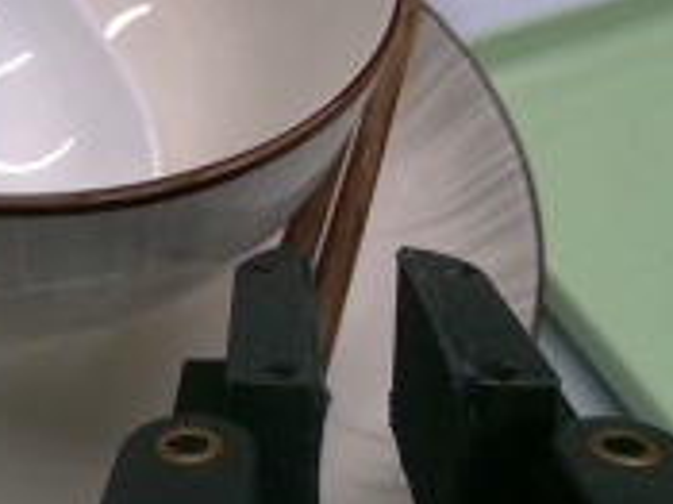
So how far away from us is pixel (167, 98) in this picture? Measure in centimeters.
15.8

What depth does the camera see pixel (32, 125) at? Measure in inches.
5.6

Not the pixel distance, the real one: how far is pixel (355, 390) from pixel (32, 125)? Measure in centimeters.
7.5

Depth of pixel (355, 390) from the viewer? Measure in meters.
0.157

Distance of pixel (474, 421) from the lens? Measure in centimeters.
7.4

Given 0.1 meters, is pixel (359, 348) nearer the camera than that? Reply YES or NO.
NO

